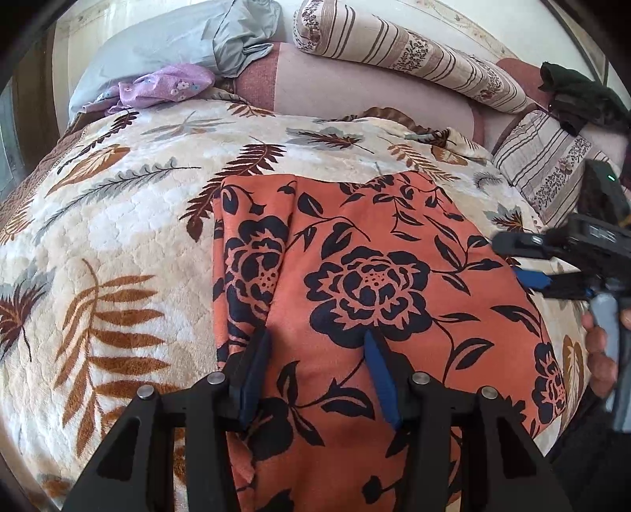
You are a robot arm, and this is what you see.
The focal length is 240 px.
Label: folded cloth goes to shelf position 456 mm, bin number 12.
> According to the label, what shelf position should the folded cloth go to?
The folded cloth should go to shelf position 456 mm.
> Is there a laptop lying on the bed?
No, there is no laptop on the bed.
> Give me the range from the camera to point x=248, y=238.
145 mm
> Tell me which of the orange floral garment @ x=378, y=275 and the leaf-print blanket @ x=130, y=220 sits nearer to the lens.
the orange floral garment
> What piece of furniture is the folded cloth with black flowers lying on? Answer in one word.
Bed
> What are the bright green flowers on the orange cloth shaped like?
The flowers on the orange cloth are black, not bright green, and they look like roses or peonies.
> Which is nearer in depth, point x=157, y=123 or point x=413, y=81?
point x=157, y=123
